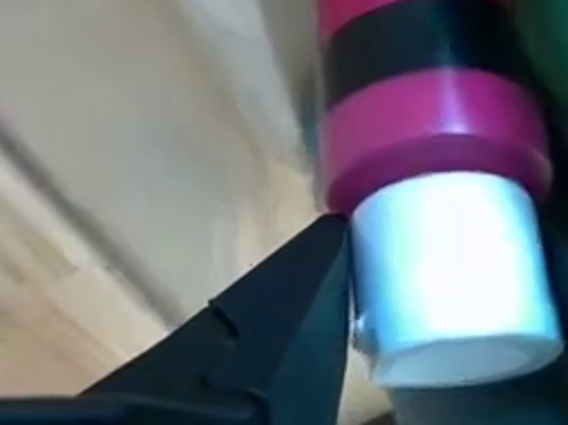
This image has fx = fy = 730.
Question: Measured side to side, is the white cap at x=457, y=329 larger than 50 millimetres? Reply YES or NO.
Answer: NO.

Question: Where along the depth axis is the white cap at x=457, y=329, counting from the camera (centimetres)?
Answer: About 8.5 centimetres.

